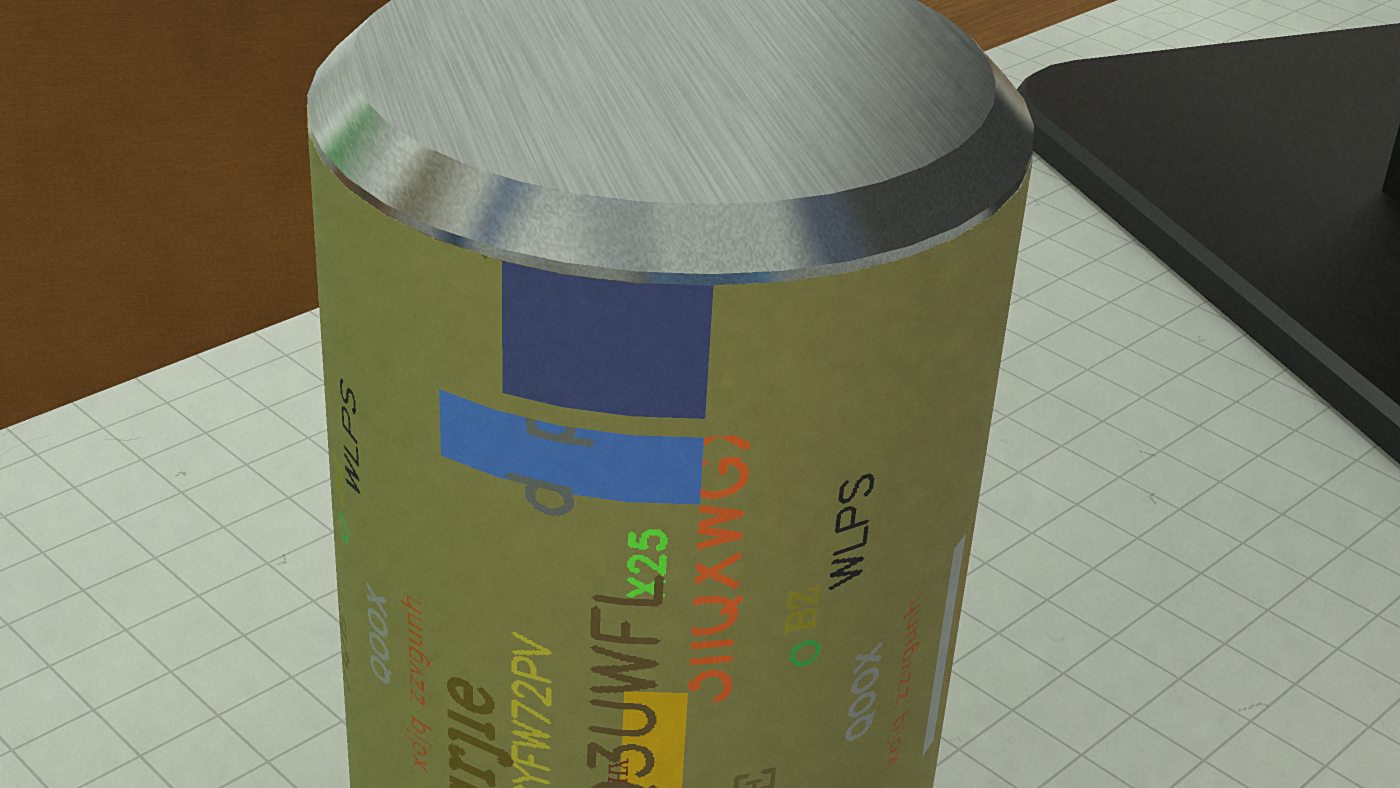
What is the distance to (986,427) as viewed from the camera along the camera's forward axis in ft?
0.603

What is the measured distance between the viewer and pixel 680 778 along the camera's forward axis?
178 mm

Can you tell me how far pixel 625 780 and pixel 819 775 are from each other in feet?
0.063

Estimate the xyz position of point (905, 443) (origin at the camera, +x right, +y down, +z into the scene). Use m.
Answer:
(0.018, 0.004, 0.167)

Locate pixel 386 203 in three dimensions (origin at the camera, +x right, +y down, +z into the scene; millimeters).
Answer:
(-25, -15, 157)

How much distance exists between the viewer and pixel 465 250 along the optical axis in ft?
0.502

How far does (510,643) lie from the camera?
0.173m

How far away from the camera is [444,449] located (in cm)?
16.5

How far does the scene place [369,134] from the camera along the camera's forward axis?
0.161m

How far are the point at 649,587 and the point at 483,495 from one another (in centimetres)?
1.6

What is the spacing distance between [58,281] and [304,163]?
0.175 metres

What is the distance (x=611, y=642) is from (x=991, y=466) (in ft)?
0.588

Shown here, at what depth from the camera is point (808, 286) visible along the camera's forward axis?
0.499 ft

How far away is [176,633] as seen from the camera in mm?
290

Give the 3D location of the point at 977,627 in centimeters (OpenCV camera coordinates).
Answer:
(4.3, 3.6, 30.1)

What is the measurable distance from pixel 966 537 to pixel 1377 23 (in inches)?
15.45

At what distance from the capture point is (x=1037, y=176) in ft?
1.434

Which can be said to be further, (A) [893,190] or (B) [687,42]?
(B) [687,42]
